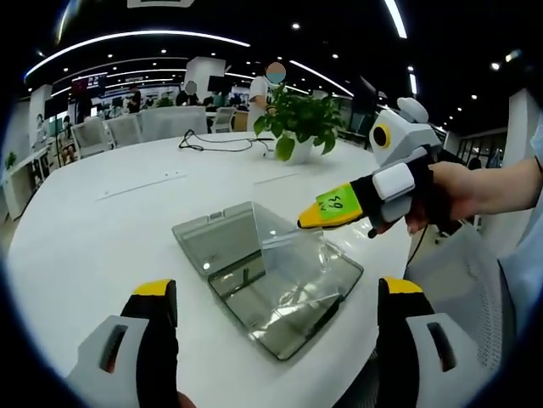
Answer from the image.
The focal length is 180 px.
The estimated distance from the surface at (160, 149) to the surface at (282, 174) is 0.588 m.
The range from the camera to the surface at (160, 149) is 0.680 m.
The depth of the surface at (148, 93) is 3.621 m.
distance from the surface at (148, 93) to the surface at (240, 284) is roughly 6.162 m
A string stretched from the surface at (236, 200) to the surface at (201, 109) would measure 0.982 m.
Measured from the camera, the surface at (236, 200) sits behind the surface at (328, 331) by 0.229 m.
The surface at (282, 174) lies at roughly 0.583 m from the camera.
